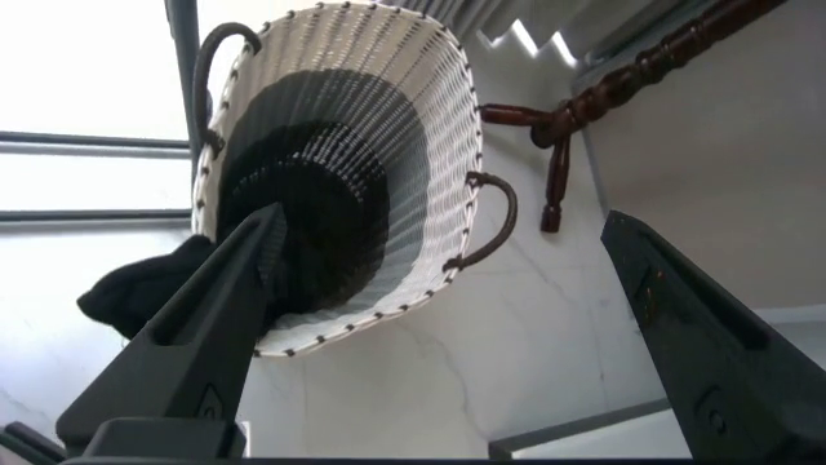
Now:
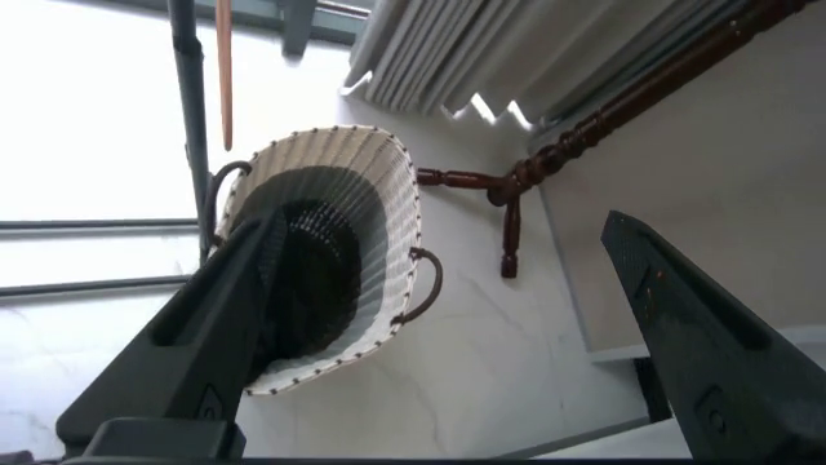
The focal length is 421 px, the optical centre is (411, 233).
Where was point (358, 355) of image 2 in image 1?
[404, 308]
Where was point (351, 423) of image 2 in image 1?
[371, 391]
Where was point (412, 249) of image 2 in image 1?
[470, 175]
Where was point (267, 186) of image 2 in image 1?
[278, 88]
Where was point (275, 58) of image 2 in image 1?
out of view
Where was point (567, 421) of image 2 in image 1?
[607, 395]
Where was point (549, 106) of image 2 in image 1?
[598, 39]
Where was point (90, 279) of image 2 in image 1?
[53, 209]
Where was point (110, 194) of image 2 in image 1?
[77, 105]
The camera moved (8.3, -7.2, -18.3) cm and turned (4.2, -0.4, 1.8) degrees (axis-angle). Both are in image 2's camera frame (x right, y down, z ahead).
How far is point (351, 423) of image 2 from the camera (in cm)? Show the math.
Same point in image 1: (371, 391)
Lens distortion: small
With the camera's turn undone = (371, 391) rotated by (-4.2, 0.4, -1.8) degrees = (378, 428)
Shift in x = 378 - 351 = 27 px
Pixels from centre = 378 - 411 = -33 px
Depth = (focal length · move right - pixels from centre · move ahead) / shift = (421 · 8.3 - (-33) · (-18.3)) / 27 = (3494.3 - 603.9) / 27 = 2890.4 / 27 = 107.1 cm
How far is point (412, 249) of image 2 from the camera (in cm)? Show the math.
Same point in image 1: (470, 175)
Lens distortion: small
With the camera's turn undone = (470, 175) rotated by (-4.2, 0.4, -1.8) degrees = (471, 204)
Shift in x = 471 - 412 = 59 px
Pixels from centre = 471 - 411 = 60 px
Depth = (focal length · move right - pixels from centre · move ahead) / shift = (421 · 8.3 - 60 · (-18.3)) / 59 = (3494.3 - (-1098)) / 59 = 4592.3 / 59 = 77.8 cm
